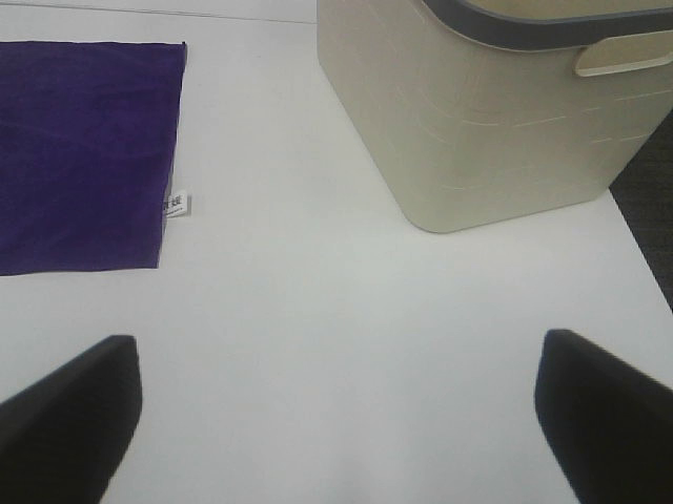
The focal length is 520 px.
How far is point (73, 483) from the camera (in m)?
0.092
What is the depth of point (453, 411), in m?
0.363
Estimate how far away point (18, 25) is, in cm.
61.6
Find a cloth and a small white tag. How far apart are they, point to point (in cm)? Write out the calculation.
Cloth: at (89, 110), depth ≈ 52.6 cm
Small white tag: at (176, 205), depth ≈ 46.0 cm
Difference in the image plane ≈ 14.3 cm
Depth difference = 52.6 - 46.0 = 6.6 cm
Straight-line distance = √(difference in the image plane² + depth difference²) = √(14.3² + 6.6²) = 15.7 cm
